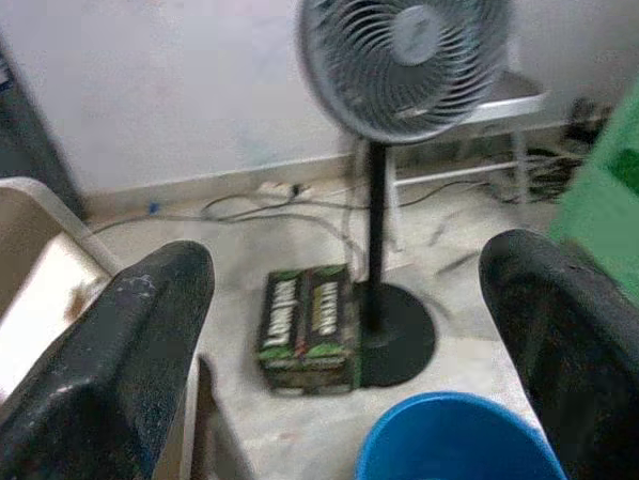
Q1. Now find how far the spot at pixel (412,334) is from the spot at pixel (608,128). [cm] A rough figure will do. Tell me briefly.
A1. 63 centimetres or so.

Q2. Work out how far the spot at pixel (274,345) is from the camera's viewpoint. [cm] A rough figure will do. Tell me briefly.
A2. About 83 centimetres from the camera.

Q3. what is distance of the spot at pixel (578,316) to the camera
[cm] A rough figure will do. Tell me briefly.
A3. Roughly 7 centimetres.

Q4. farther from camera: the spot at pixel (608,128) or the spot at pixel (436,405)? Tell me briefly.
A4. The spot at pixel (608,128) is the farther one.

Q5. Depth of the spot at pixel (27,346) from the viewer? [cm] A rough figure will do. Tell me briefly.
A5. The spot at pixel (27,346) sits about 21 centimetres away.

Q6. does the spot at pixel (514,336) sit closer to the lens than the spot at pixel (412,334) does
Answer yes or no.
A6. yes

